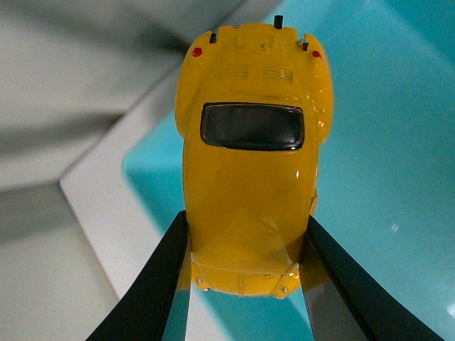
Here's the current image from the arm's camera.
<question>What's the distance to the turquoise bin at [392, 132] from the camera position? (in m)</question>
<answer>~0.263 m.</answer>
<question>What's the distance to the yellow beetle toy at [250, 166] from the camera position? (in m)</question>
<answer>~0.086 m.</answer>
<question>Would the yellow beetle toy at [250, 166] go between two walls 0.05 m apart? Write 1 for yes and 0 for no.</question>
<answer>1</answer>
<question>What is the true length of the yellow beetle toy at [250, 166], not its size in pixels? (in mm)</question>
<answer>~79 mm.</answer>
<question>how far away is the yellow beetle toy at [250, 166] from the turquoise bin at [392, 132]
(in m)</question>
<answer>~0.224 m.</answer>
